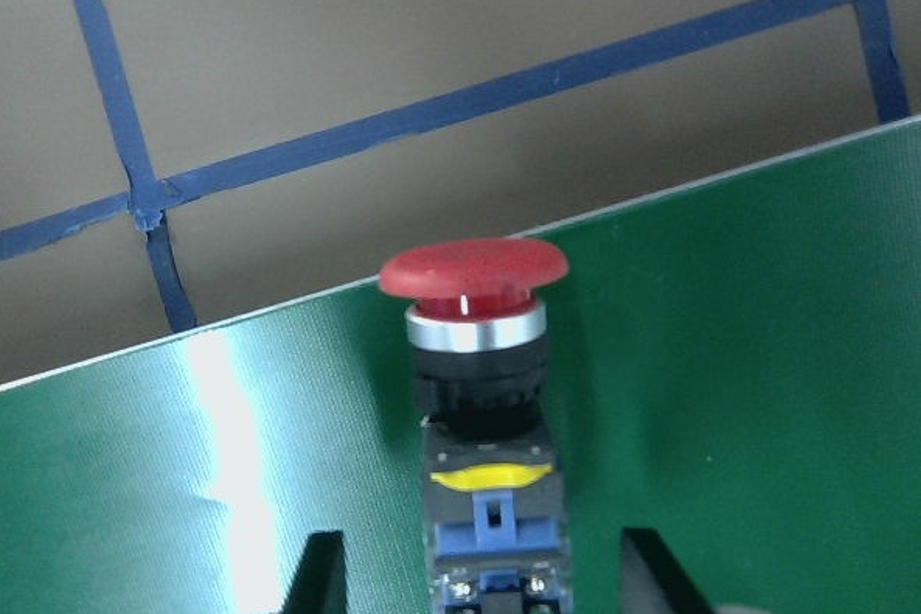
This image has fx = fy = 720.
Query: In OpenGL-style texture coordinates with v = 0 at the bottom of the image, which has the smaller v, the red-capped button seen at (483, 277) or the glossy green conveyor belt seen at (129, 499)?
(A) the glossy green conveyor belt
(B) the red-capped button
Result: (A)
Query: Suppose the glossy green conveyor belt seen at (129, 499) is slid to the right in the camera's view while the gripper stays still. Relative to the gripper, is the glossy green conveyor belt seen at (129, 499) moving away from it or toward it?
(A) toward it
(B) away from it
Result: (A)
Query: Suppose an object were set at the exact midpoint of the red-capped button seen at (483, 277) and the glossy green conveyor belt seen at (129, 499). Would it show up right of the red-capped button seen at (483, 277) in the image?
(A) no
(B) yes
Result: (A)
Query: If a horizontal line sweeps down the photo from its top edge, which would it touch first, the red-capped button seen at (483, 277) or the glossy green conveyor belt seen at (129, 499)?
(A) the glossy green conveyor belt
(B) the red-capped button
Result: (B)
